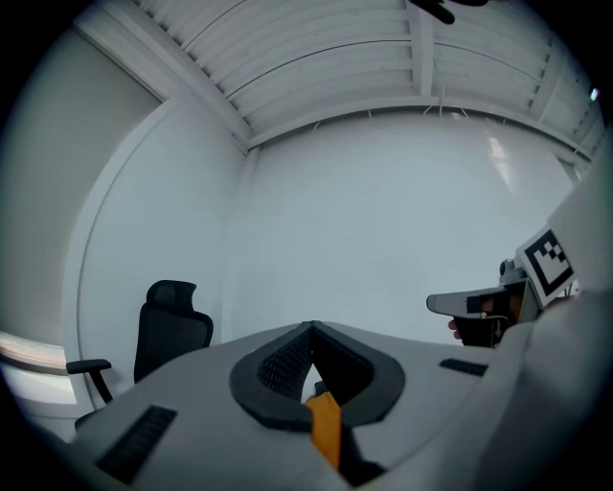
Operator: How much farther from the camera is the point at (215, 218) than the point at (271, 319)? Roughly is fine. Tell me briefly.
Robot: By about 26 centimeters.
Operator: is the point at (237, 317) further away than 58 centimeters from cam
Robot: Yes.
Operator: What is the depth value of the point at (255, 309)? Roughly is fine. Tell me briefly.
Robot: 89 centimeters, roughly.
Operator: Find the distance between the point at (240, 314) and the camera. Roughly is fine. Tell me briefly.
Robot: Estimated at 92 centimeters.
Operator: Who is nearer to the camera, the point at (355, 155) or the point at (279, 304)? Answer in a sentence.
Robot: The point at (279, 304) is closer to the camera.
